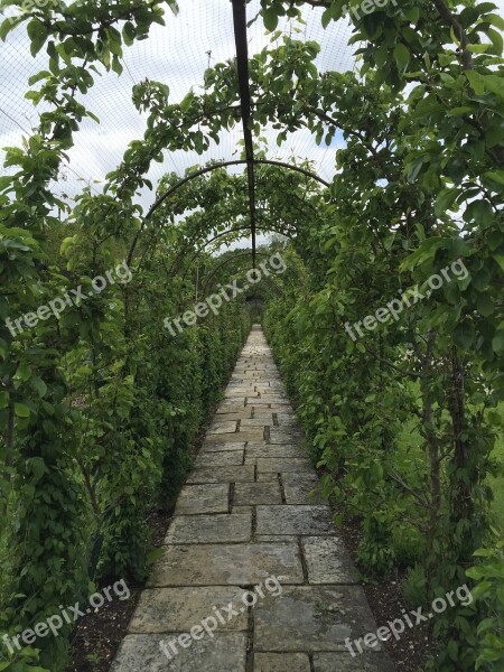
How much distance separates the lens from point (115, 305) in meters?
2.06

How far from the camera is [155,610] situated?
2.75 metres

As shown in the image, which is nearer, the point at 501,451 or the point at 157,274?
the point at 157,274

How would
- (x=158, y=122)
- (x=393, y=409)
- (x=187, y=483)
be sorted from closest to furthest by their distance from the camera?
1. (x=393, y=409)
2. (x=158, y=122)
3. (x=187, y=483)

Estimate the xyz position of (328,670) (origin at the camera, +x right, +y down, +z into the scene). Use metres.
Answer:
(0.34, 1.47, 2.26)

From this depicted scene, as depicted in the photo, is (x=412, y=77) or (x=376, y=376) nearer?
(x=412, y=77)

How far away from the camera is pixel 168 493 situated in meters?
4.14

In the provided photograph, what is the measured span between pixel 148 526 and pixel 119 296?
5.34 ft

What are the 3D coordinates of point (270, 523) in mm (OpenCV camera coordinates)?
(139, 1407, 3842)

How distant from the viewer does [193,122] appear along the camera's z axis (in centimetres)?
326

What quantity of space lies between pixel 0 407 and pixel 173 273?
3.81 meters

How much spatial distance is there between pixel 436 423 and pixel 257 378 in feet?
30.4

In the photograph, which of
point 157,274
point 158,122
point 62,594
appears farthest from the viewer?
point 157,274

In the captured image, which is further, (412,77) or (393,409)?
(393,409)

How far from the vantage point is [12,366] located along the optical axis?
1.59m

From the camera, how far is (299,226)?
5500 mm

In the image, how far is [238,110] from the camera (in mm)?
3201

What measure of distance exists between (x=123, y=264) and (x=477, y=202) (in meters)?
2.32

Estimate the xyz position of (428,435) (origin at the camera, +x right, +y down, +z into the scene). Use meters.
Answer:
(0.78, 0.44, 2.28)

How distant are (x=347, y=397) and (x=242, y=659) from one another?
141cm

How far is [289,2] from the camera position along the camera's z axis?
1.76m

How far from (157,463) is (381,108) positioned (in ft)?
7.90

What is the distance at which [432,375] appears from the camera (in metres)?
2.03
